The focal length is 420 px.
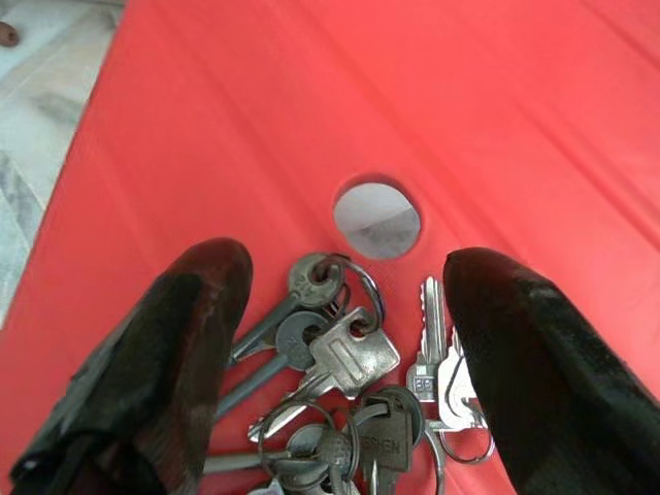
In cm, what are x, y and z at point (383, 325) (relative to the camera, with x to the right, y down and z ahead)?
(1.7, 2.6, 13.1)

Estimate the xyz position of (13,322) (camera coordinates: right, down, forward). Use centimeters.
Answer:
(-10.7, 2.6, 14.1)

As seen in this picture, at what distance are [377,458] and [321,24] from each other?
0.158m

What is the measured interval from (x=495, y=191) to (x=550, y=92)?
4.5cm

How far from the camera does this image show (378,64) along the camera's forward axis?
158mm

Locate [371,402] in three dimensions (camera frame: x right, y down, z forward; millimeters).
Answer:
(12, 45, 117)

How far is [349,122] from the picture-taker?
0.153 m

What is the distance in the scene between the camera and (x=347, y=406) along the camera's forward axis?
12.6 cm

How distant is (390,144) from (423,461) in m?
0.103

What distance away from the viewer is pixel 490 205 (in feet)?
0.452

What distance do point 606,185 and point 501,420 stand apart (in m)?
0.102

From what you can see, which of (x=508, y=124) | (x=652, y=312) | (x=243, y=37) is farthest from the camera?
(x=243, y=37)

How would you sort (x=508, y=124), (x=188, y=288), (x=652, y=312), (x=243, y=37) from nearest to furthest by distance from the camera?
(x=188, y=288), (x=652, y=312), (x=508, y=124), (x=243, y=37)

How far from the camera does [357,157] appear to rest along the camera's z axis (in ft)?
0.488

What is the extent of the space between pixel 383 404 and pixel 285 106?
111 millimetres

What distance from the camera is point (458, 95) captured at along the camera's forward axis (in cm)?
15.1

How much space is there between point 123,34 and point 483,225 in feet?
0.549

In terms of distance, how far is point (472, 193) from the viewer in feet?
0.458

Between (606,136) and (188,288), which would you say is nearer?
(188,288)

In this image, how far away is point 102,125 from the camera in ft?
0.535

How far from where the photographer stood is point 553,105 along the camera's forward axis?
0.480 ft

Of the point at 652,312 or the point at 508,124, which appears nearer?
the point at 652,312

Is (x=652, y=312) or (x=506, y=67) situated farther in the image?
(x=506, y=67)
